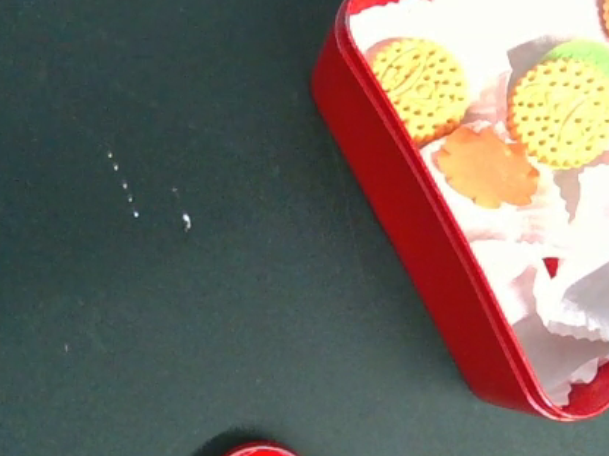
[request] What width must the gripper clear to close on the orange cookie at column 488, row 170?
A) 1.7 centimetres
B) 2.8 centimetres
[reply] B
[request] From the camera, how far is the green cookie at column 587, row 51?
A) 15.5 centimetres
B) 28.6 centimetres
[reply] B
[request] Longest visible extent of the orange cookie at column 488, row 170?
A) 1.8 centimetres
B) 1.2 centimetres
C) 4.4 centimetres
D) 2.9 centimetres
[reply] C
